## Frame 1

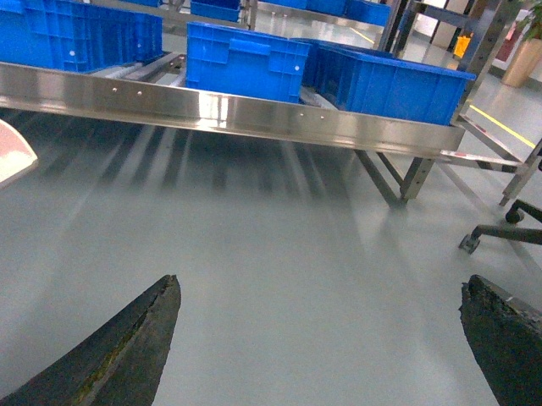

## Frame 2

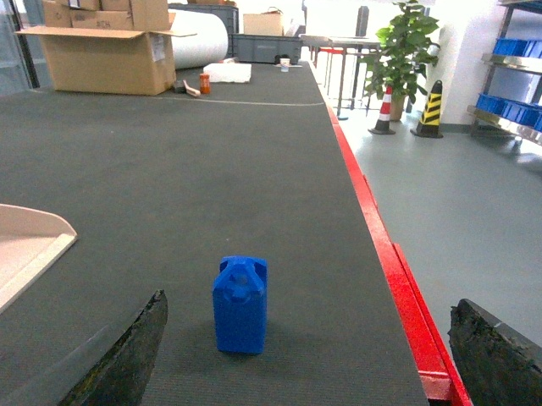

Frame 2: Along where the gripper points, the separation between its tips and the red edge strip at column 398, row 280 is 263 millimetres.
